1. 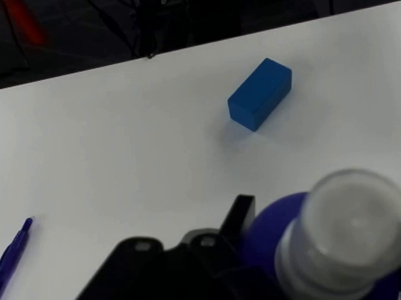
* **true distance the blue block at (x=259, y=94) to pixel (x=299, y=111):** 4.6 centimetres
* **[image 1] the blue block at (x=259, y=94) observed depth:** 36.8 centimetres
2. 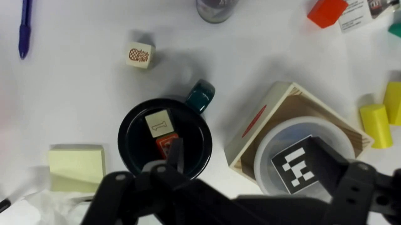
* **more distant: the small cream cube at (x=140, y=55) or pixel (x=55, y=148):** Pixel (x=55, y=148)
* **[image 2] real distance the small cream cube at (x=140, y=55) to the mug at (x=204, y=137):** 13.3 centimetres
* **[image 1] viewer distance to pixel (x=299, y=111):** 38.4 centimetres
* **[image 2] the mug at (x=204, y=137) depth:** 26.0 centimetres
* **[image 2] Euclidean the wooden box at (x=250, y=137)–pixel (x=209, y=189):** 19.6 centimetres
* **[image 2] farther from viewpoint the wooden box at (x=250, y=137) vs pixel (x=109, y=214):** The wooden box at (x=250, y=137)
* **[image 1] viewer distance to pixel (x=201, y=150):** 38.4 centimetres
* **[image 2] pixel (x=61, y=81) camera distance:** 32.7 centimetres
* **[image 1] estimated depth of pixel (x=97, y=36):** 163.4 centimetres
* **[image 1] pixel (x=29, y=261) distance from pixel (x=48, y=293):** 3.7 centimetres
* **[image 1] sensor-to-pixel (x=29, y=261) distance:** 36.2 centimetres
